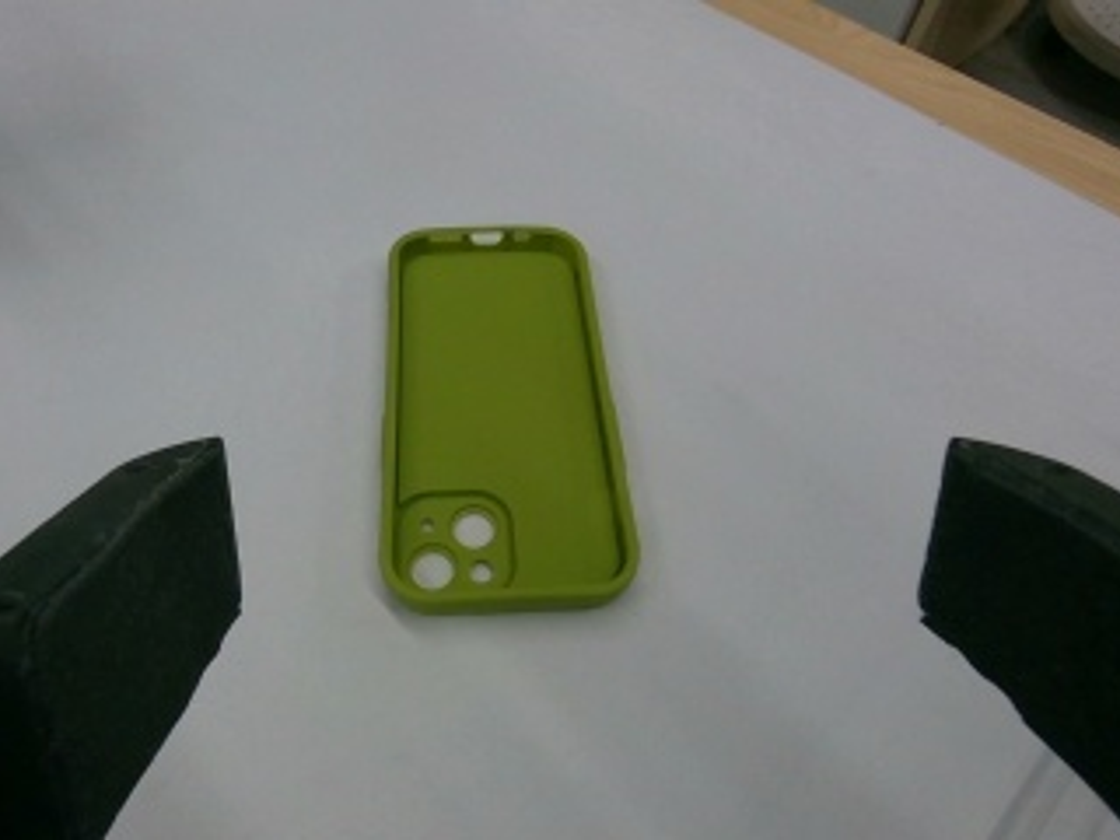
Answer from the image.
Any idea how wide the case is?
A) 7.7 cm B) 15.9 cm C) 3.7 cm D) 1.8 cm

A) 7.7 cm

